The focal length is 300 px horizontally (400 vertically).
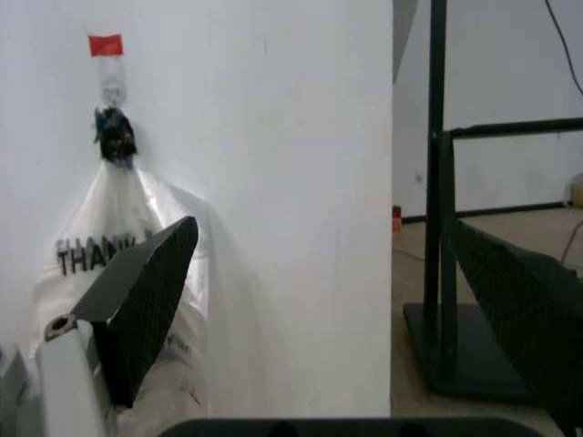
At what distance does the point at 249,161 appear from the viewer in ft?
1.773

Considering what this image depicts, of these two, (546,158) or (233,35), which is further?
(546,158)

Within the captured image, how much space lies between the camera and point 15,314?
498 millimetres

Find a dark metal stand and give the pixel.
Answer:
(437, 228)

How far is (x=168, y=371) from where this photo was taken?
0.535 metres

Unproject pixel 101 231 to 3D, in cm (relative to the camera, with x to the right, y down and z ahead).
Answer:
(-30.5, 1.4, 47.9)

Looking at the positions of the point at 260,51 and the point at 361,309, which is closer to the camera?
the point at 260,51

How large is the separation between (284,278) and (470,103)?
8.008 feet

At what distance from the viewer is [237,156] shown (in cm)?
53.5

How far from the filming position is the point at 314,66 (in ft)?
1.784

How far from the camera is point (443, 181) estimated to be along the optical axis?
2.982 feet

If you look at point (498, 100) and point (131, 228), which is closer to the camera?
point (131, 228)

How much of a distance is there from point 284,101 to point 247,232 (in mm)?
194

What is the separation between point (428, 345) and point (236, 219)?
0.729 m

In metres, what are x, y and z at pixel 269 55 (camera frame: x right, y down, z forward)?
(-0.034, -0.222, 0.527)

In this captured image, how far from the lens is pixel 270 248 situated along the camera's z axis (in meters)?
0.564

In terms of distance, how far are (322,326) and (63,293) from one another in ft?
1.494

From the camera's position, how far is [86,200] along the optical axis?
480 mm
